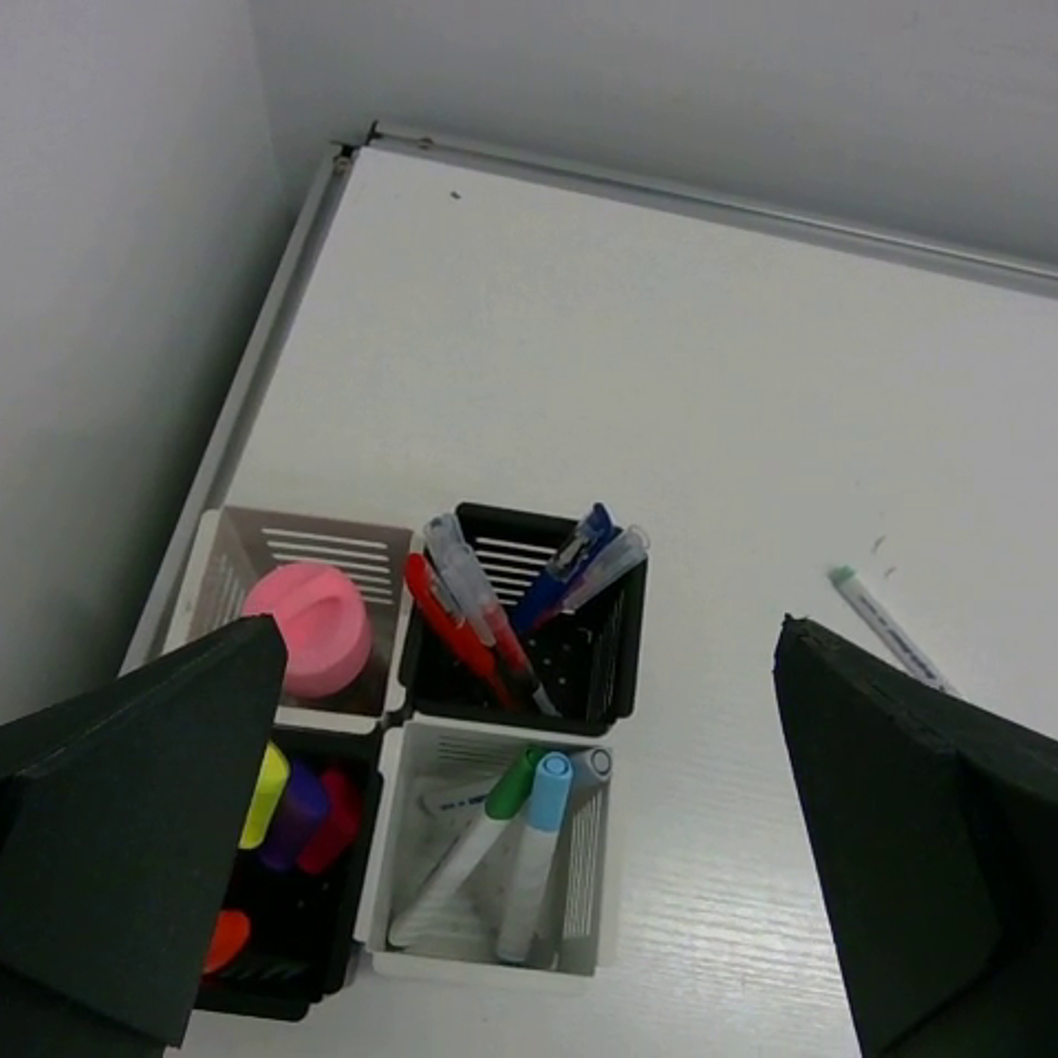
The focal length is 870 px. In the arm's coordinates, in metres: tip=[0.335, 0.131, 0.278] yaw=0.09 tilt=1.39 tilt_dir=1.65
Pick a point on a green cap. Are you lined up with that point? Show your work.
Green cap: pixel (510, 794)
Where the gripper would land if it went straight down: (488, 843)
Gap right in the picture ≈ 0.007 m
Gap up in the picture ≈ 0.013 m
Picture right, in the arm's axes = (cos(yaw), sin(yaw)) = (cos(0.09), sin(0.09)) = (0.996, 0.090)
Picture up, in the arm's axes = (-sin(yaw), cos(yaw)) = (-0.090, 0.996)
Move = gap right * picture right + gap up * picture up = 0.007 * (0.996, 0.090) + 0.013 * (-0.090, 0.996) = (0.006, 0.014) m
Goal = tip + move = (0.335, 0.131) + (0.006, 0.014) = (0.341, 0.145) m
Length of the move = sqrt(0.006^2 + 0.014^2) = 0.015 m
Lined up (within 0.02 m)? 0.015 < 0.02, so yes
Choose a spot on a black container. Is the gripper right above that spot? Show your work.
Black container: pixel (563, 655)
Where the gripper would land if it went straight down: (488, 843)
Gap right in the picture ≈ 0.035 m
Gap up in the picture ≈ 0.099 m
Picture right, in the arm's axes = (cos(yaw), sin(yaw)) = (cos(0.09), sin(0.09)) = (0.996, 0.090)
Picture up, in the arm's axes = (-sin(yaw), cos(yaw)) = (-0.090, 0.996)
Move = gap right * picture right + gap up * picture up = 0.035 * (0.996, 0.090) + 0.099 * (-0.090, 0.996) = (0.026, 0.102) m
Goal = tip + move = (0.335, 0.131) + (0.026, 0.102) = (0.361, 0.233) m
Length of the move = sqrt(0.026^2 + 0.102^2) = 0.105 m
Lined up (within 0.02 m)? 0.105 >= 0.02, so no
